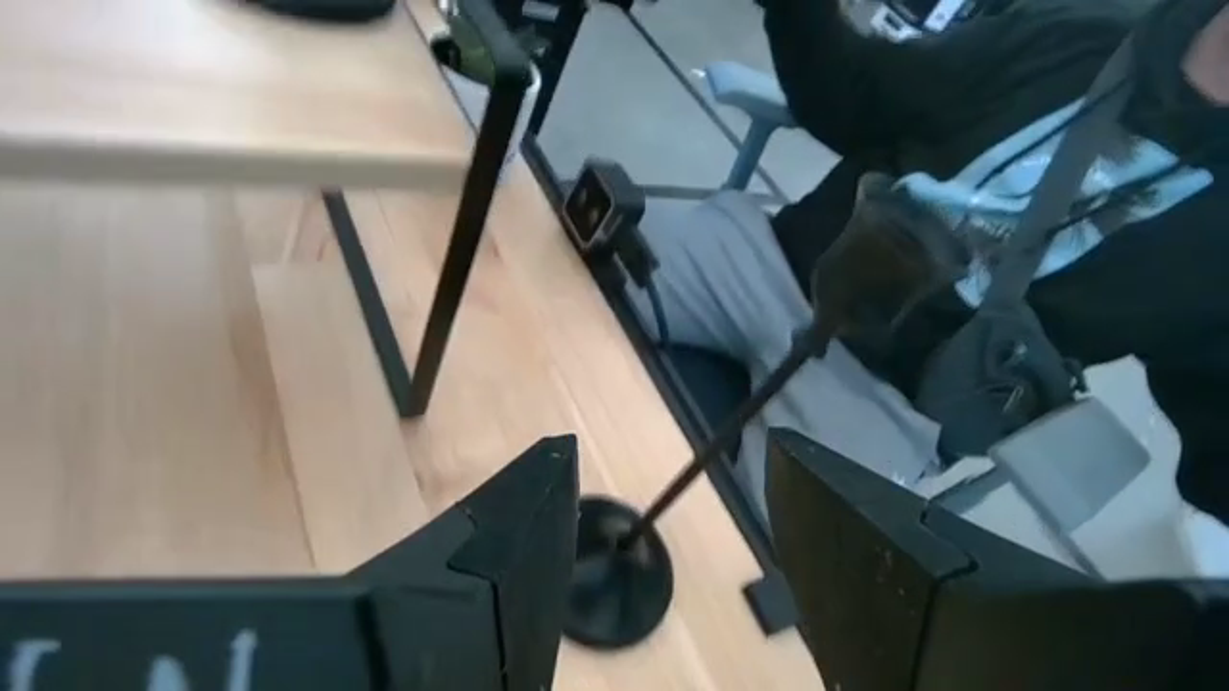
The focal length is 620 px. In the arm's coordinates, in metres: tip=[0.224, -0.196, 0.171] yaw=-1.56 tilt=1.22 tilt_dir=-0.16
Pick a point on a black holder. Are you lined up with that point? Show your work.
Black holder: at (621, 594)
Going straight down, the gripper lands: below the image
Offset right in the image ≈ 0.059 m
Offset up in the image ≈ 0.060 m
Image right, in the arm's axes = (cos(yaw), sin(yaw)) = (cos(-1.56), sin(-1.56)) = (0.011, -1.000)
Image up, in the arm's axes = (-sin(yaw), cos(yaw)) = (1.000, 0.011)
Move = offset right × image right + offset up × image up = 0.059 × (0.011, -1.000) + 0.060 × (1.000, 0.011) = (0.061, -0.058) m
Target = tip + move = (0.224, -0.196) + (0.061, -0.058) = (0.285, -0.254) m
Length of the move = √(0.061² + (-0.058)²) = 0.084 m
Lined up (within 0.02 m)? 0.084 ≥ 0.02, so no
